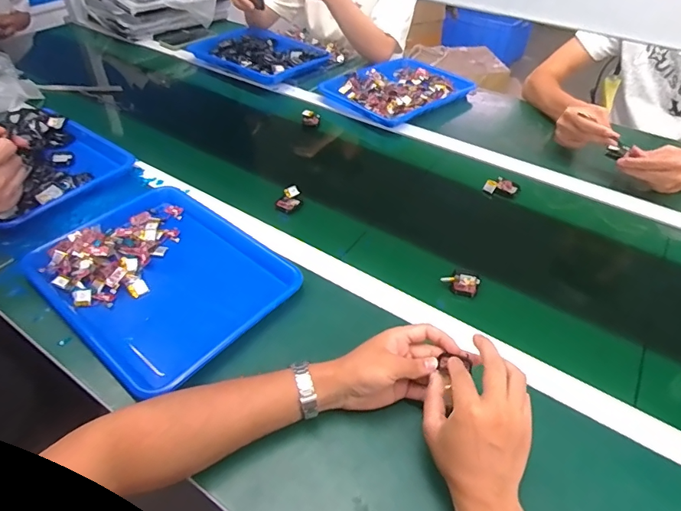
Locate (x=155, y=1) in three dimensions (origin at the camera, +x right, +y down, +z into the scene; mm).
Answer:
(-495, -680, 1201)

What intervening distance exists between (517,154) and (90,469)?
89.2 cm

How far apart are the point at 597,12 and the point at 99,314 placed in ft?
2.00

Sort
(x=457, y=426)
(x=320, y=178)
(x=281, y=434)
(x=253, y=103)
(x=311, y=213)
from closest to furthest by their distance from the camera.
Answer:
(x=457, y=426) < (x=281, y=434) < (x=311, y=213) < (x=253, y=103) < (x=320, y=178)

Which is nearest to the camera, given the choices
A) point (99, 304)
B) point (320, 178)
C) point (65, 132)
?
point (99, 304)

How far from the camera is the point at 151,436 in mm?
398

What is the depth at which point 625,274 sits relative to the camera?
1.11 meters

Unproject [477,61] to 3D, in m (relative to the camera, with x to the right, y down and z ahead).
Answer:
(0.688, -0.972, 2.245)

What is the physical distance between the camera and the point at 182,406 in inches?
16.52

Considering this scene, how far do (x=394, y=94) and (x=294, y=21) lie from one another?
56.1cm

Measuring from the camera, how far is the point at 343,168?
1.47 metres

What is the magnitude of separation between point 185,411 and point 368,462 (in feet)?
0.61

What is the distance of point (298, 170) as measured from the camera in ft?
4.96

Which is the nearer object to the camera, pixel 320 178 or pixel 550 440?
pixel 550 440

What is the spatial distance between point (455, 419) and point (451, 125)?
0.74 metres

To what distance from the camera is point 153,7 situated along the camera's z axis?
121.0cm

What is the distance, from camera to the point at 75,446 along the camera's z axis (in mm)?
386

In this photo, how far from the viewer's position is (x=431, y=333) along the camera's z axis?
0.48m

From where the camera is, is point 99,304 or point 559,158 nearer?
point 99,304

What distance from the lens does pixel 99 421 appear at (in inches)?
15.92

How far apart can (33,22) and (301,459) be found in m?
1.84

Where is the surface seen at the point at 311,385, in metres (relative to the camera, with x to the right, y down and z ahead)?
(-0.030, 0.133, 0.457)

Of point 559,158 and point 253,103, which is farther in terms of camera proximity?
point 253,103
